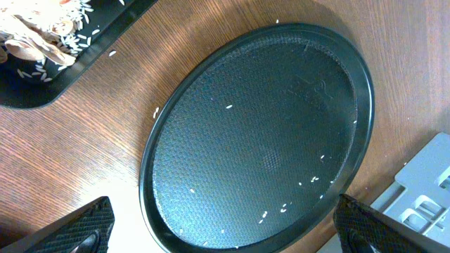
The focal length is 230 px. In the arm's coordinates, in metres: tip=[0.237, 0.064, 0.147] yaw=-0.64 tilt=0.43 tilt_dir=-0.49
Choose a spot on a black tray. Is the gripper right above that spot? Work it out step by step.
Black tray: at (25, 93)
Spot straight below the gripper: (163, 109)
Offset right in the image ≈ -0.100 m
Offset up in the image ≈ 0.025 m
Image right, in the arm's axes = (cos(yaw), sin(yaw)) = (cos(-0.64), sin(-0.64)) = (0.802, -0.597)
Image up, in the arm's axes = (-sin(yaw), cos(yaw)) = (0.597, 0.802)
Move = offset right × image right + offset up × image up = -0.100 × (0.802, -0.597) + 0.025 × (0.597, 0.802) = (-0.065, 0.080) m
New position = tip + move = (0.237, 0.064) + (-0.065, 0.080) = (0.172, 0.144) m
Length of the move = √((-0.065)² + 0.080²) = 0.103 m
Lined up (within 0.02 m)? 0.103 ≥ 0.02, so no
